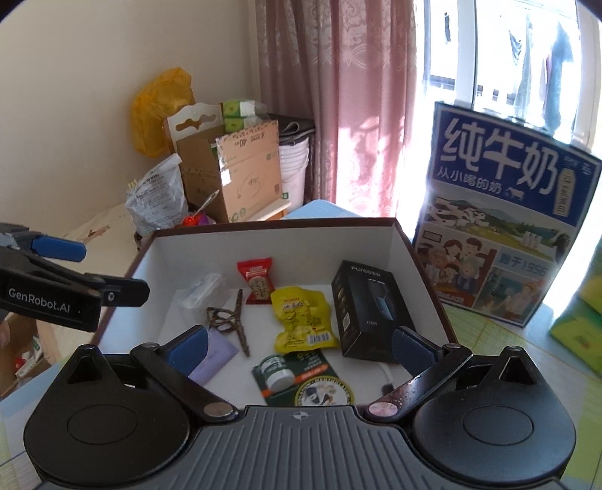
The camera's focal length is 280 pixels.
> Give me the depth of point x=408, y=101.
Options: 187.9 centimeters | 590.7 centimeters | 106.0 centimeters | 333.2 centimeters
106.0 centimeters
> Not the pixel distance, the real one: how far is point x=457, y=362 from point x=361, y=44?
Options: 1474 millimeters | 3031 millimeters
1474 millimeters
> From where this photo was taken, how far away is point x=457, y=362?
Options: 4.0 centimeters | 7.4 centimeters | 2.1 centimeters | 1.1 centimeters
7.4 centimeters
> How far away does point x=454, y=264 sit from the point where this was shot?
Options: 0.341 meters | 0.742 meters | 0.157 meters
0.341 meters
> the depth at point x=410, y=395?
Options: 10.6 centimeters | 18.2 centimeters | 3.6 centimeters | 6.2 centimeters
6.2 centimeters
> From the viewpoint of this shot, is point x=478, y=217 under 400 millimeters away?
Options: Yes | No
Yes
